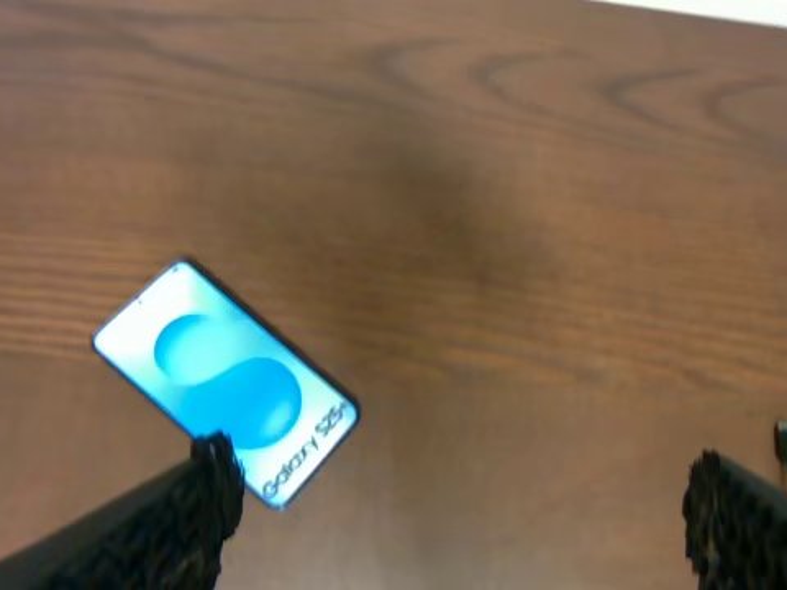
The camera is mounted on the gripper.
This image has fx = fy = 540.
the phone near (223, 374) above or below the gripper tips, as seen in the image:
above
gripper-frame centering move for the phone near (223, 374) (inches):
5.7 left, then 4.5 down
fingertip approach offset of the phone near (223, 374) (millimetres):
198
